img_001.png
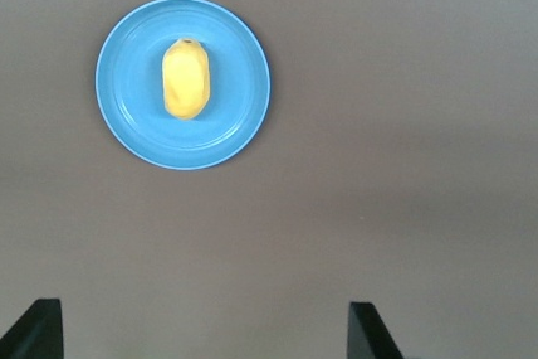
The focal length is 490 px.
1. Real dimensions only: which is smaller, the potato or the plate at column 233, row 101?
the potato
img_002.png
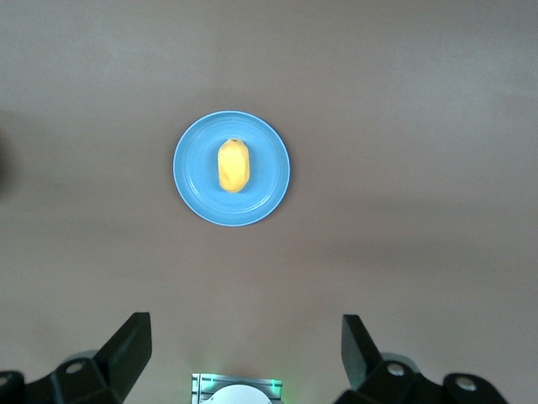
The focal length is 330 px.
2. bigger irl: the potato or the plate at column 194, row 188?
the plate
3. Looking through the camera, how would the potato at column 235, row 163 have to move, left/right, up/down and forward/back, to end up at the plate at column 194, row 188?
0.077m to the left, 0.037m down, 0.057m forward
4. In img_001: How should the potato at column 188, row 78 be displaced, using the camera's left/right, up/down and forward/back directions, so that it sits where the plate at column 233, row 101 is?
0.047m to the right, 0.020m down, 0.055m forward
